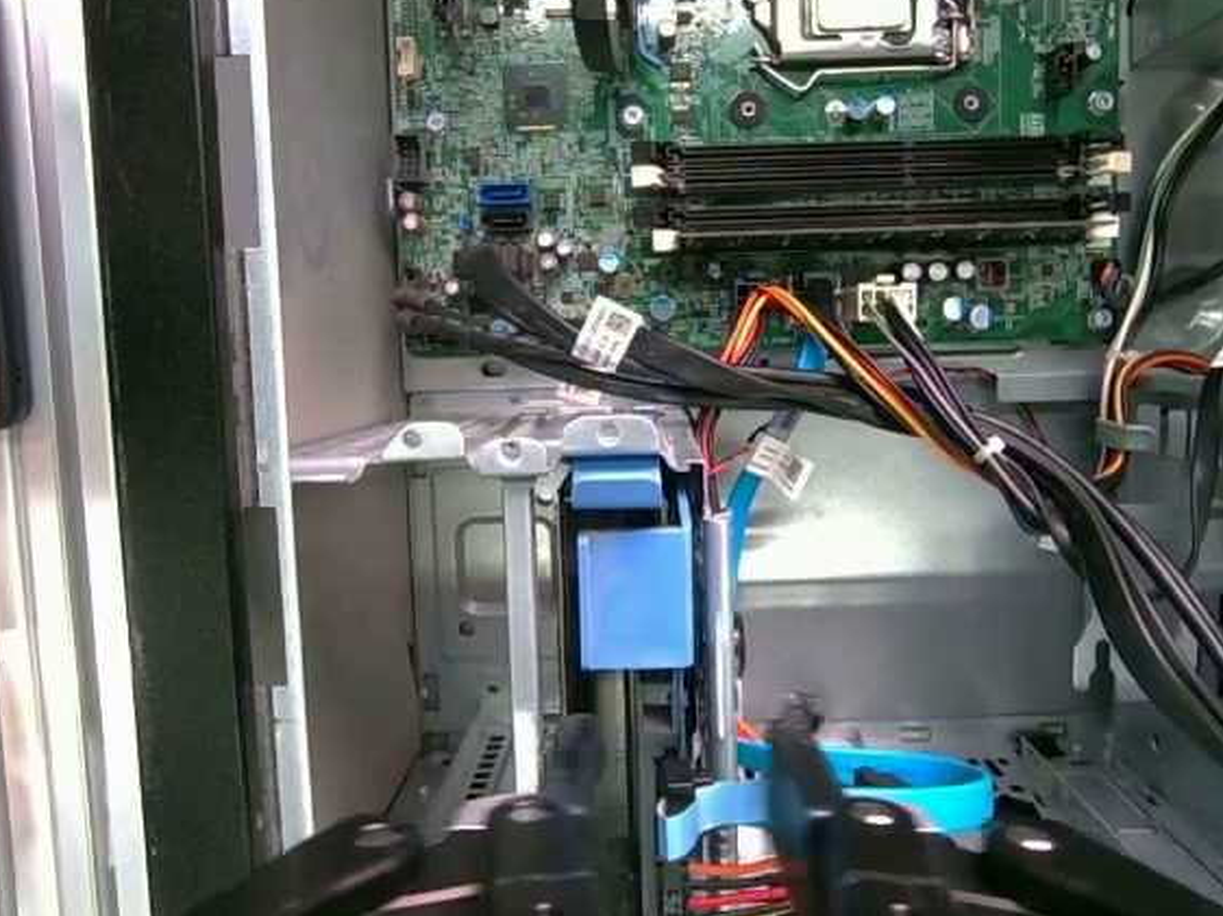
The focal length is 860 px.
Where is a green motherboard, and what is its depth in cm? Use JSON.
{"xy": [505, 107], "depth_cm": 29.0}
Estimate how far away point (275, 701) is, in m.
0.151
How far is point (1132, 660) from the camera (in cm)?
20.0
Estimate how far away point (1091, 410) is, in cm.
30.2
